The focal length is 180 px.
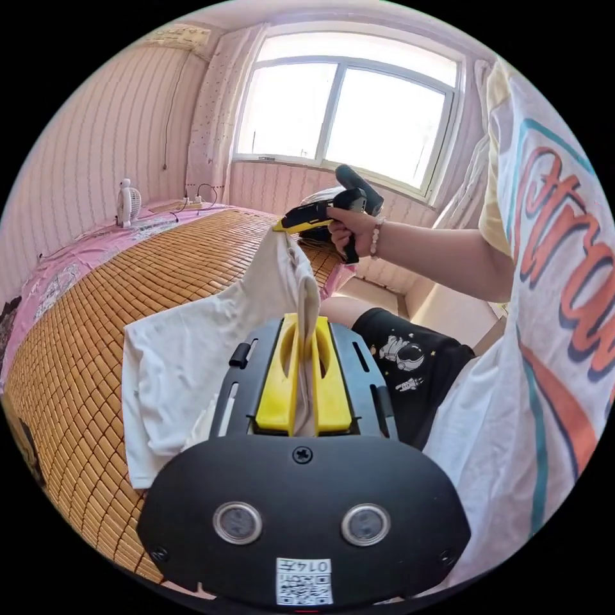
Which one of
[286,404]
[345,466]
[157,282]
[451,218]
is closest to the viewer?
[345,466]

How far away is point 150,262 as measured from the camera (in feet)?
1.611

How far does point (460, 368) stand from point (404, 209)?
161.8 cm

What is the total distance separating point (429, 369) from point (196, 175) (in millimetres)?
2453

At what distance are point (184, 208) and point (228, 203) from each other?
2.644 feet

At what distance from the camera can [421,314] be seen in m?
1.401

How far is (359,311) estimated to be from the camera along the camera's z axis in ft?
1.217

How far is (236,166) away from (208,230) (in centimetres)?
134.7

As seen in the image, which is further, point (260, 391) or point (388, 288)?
point (388, 288)

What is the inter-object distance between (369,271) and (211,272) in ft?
5.306

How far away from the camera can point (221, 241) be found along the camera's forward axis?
69.1 cm

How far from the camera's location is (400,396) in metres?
0.226

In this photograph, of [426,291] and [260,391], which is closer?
[260,391]

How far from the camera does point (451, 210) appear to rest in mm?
1004

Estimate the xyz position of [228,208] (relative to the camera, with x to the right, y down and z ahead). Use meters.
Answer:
(-0.591, -0.774, 1.113)

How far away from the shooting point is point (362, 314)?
0.357 meters

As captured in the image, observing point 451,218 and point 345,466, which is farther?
point 451,218

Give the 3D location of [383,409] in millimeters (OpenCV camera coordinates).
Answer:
(31, 39, 65)

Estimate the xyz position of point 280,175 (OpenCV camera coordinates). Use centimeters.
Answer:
(-27.8, -133.4, 142.9)

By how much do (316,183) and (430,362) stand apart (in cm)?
173.1

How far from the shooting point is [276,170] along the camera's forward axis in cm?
139.9

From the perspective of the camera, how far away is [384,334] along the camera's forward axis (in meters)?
0.301

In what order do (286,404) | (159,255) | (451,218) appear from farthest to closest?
(451,218)
(159,255)
(286,404)
